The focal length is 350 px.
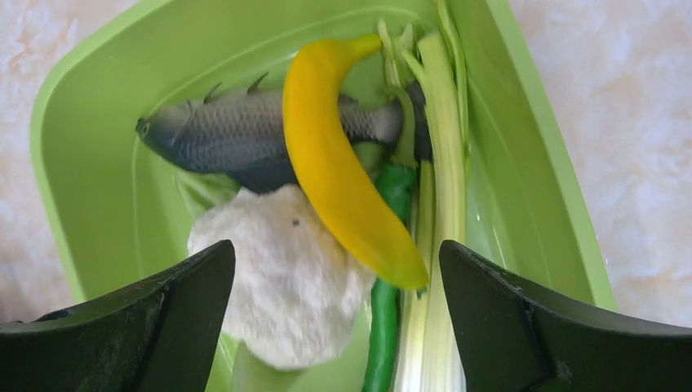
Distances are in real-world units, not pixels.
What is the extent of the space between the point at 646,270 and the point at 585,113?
111 mm

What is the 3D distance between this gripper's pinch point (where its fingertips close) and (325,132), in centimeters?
6.6

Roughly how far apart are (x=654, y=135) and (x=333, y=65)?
0.685ft

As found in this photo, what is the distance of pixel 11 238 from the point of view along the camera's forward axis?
0.319 meters

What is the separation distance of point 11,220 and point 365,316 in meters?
0.329

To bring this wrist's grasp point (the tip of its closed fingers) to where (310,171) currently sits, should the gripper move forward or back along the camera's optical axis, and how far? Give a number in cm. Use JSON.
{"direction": "forward", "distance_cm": 3.1}

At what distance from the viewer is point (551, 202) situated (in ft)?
0.567

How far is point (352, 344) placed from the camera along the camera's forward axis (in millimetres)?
268

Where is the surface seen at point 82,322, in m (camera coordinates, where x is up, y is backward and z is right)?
(-0.023, -0.066, -0.050)

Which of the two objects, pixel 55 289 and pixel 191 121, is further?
pixel 55 289

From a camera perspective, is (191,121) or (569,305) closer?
(569,305)

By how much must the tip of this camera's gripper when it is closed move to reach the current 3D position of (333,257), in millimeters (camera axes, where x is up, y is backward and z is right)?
(-12, -46, -3)

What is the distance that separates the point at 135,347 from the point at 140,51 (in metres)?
0.196

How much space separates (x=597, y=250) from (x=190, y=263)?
0.172m

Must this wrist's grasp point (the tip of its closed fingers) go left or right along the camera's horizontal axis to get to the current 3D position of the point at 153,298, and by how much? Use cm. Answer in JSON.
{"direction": "left", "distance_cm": 4.3}

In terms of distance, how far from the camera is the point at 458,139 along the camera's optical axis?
7.92 inches

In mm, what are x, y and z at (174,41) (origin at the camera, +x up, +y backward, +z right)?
(96, -214, -105)

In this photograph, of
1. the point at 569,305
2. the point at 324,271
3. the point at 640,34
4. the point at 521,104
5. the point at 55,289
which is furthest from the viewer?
the point at 55,289

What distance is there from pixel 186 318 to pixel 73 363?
4.3 cm

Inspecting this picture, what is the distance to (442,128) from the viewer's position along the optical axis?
7.94 inches

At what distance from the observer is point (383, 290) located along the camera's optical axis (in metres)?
0.225

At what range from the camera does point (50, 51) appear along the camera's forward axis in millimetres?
293

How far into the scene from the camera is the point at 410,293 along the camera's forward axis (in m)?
0.218

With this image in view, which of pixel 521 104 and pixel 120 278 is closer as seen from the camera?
pixel 521 104

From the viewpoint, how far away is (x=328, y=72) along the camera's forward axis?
0.654 ft

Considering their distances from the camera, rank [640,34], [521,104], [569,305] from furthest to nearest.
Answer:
[640,34]
[521,104]
[569,305]

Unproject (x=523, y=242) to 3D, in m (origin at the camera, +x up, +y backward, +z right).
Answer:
(-0.028, -0.222, 0.112)
